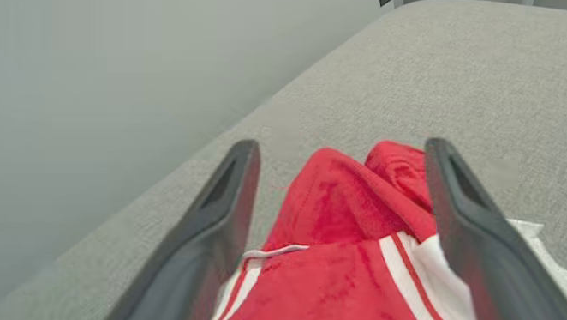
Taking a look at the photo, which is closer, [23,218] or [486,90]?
[486,90]

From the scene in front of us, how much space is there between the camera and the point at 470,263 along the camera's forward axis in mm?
75

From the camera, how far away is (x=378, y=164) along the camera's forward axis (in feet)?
0.85

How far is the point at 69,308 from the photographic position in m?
0.29

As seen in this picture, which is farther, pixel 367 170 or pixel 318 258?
pixel 367 170

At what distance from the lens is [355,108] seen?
39.3 cm

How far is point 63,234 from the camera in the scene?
0.56m

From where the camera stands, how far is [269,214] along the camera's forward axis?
1.015ft

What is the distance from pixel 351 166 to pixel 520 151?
0.14 metres

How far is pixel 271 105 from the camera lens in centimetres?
44.4

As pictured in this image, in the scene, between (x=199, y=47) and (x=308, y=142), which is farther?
(x=199, y=47)

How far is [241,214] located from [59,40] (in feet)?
1.50

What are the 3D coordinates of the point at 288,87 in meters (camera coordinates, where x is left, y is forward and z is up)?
(-0.006, 0.470, 0.083)

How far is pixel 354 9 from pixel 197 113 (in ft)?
1.07

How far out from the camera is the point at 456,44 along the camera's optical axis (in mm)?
443

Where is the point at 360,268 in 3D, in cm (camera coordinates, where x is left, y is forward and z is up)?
(-3.7, 20.4, -5.2)

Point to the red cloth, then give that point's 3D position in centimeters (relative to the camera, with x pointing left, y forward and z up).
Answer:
(344, 310), at (-2.7, 18.4, -6.5)

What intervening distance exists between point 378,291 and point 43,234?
0.49m
